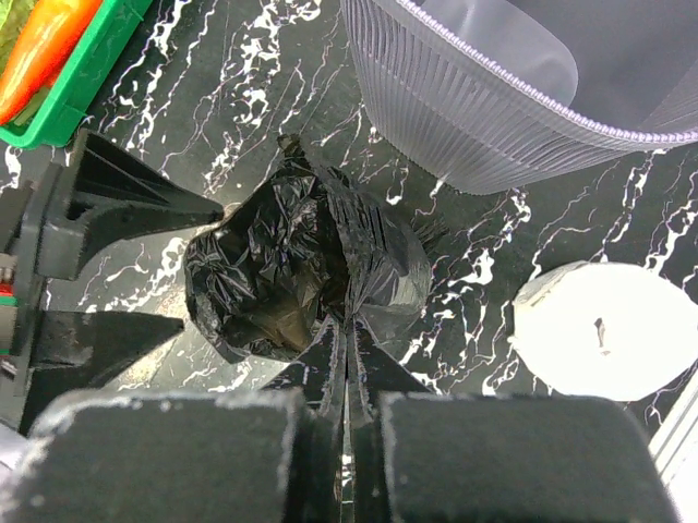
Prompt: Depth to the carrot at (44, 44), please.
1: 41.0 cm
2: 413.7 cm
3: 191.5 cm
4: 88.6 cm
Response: 1

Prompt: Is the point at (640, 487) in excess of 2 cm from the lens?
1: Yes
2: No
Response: 1

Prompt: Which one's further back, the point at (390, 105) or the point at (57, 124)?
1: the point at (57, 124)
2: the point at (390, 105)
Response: 1

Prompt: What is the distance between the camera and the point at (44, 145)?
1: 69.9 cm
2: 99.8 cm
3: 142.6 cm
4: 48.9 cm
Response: 4

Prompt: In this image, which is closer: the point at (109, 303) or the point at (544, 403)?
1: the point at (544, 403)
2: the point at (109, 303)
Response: 1

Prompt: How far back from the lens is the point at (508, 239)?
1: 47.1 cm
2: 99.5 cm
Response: 1

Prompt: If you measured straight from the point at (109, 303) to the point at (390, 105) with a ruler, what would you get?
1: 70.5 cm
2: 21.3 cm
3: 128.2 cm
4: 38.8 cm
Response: 4

